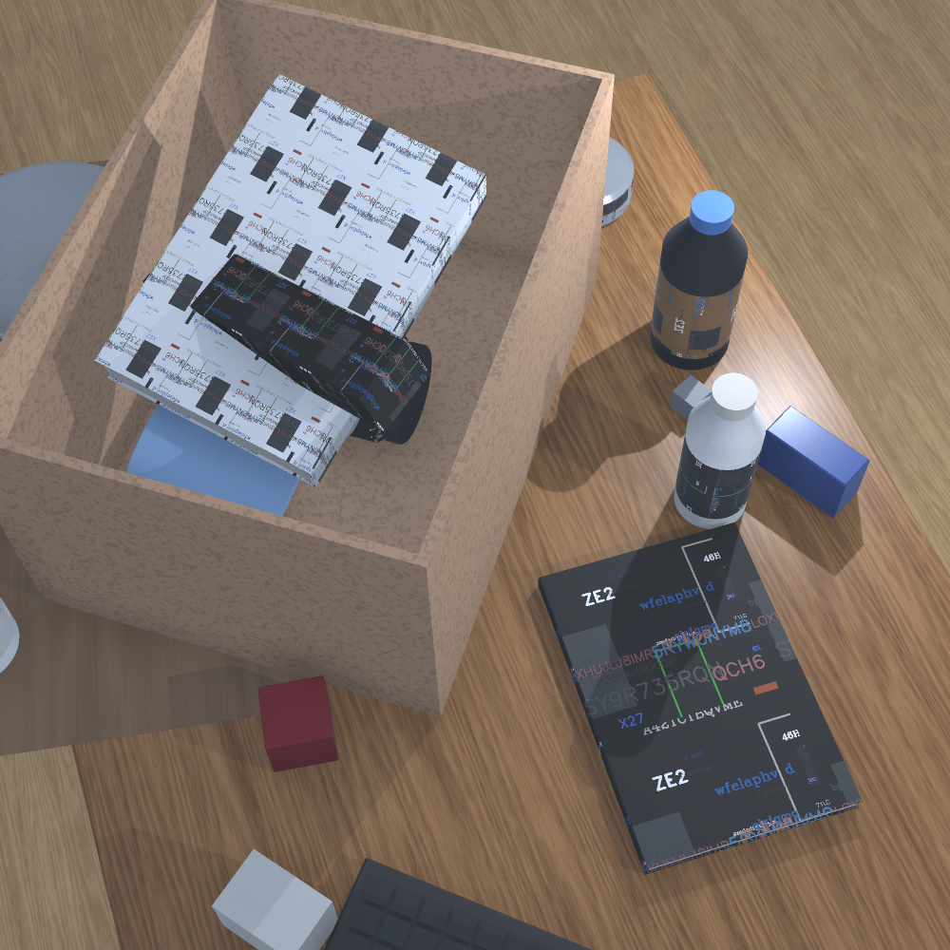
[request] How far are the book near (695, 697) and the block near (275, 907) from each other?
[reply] 31.0 cm
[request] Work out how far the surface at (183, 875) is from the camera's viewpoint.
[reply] 96.8 cm
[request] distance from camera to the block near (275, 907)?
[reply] 91.1 cm
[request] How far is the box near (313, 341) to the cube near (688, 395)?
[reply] 34.0 cm
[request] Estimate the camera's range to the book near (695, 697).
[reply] 101.3 cm
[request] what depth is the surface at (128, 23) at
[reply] 224.4 cm
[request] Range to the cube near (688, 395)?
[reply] 113.0 cm
